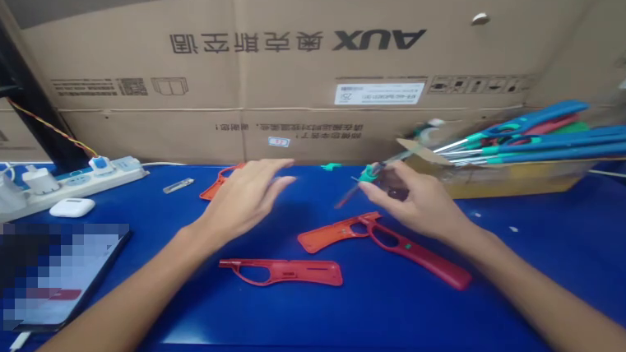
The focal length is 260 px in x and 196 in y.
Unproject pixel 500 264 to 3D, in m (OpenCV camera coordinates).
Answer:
(0.178, 0.111, 0.315)

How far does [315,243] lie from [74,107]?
0.536 metres

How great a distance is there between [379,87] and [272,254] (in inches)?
15.34

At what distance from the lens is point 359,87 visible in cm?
45.2

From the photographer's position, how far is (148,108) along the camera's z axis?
428 mm

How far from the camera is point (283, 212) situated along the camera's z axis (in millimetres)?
434

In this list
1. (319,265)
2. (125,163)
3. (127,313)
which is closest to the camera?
(127,313)

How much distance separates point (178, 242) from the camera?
0.283m

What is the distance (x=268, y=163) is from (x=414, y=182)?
170mm

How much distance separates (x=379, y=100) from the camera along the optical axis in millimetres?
475

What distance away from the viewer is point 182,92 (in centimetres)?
41.4

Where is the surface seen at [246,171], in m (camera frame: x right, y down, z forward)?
(-0.085, -0.007, 0.329)

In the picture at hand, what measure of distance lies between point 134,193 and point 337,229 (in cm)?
41.4

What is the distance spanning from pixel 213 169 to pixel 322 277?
0.368 m

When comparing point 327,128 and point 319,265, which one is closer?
point 319,265

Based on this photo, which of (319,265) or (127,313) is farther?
(319,265)

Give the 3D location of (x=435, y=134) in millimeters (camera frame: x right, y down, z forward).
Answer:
(222, -106, 534)

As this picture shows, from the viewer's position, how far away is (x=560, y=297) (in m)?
0.311

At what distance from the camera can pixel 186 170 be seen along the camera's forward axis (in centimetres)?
54.5

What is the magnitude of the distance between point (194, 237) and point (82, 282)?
16.2cm

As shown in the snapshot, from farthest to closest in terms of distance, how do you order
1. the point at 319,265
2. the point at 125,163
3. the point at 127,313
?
the point at 125,163, the point at 319,265, the point at 127,313

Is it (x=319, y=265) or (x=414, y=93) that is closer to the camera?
(x=319, y=265)

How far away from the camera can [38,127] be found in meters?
0.404
